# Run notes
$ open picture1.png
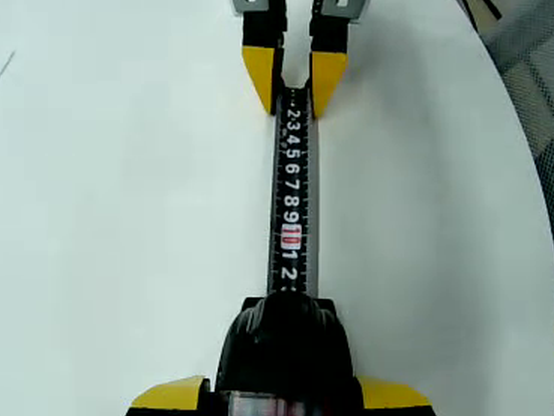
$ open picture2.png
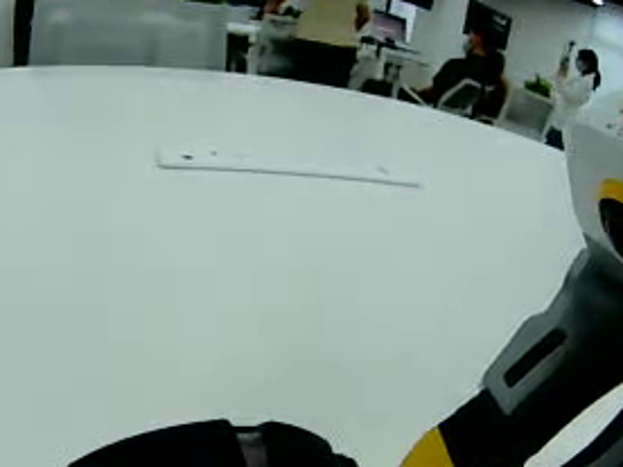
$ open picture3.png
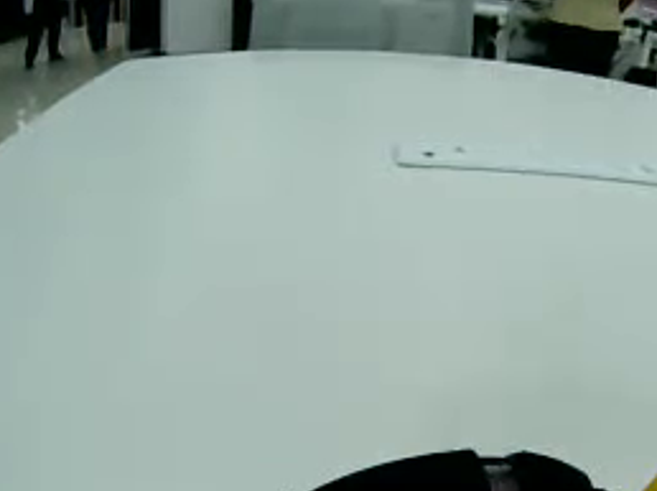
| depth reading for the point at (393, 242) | 0.320 m |
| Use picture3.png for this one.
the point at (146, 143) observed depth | 0.490 m |
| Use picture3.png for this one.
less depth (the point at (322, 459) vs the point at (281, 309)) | The point at (322, 459) |
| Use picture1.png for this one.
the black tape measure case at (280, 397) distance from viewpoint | 0.077 m |
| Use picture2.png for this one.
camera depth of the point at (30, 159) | 0.381 m |
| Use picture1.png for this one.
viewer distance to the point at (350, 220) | 0.182 m |
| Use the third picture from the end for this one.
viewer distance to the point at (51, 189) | 0.210 m |
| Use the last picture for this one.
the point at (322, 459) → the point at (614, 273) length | 0.212 m |
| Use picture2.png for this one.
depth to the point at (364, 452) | 0.190 m |
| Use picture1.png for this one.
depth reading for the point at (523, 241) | 0.166 m |
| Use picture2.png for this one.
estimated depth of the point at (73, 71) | 0.752 m |
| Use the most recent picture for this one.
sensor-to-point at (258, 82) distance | 0.683 m |
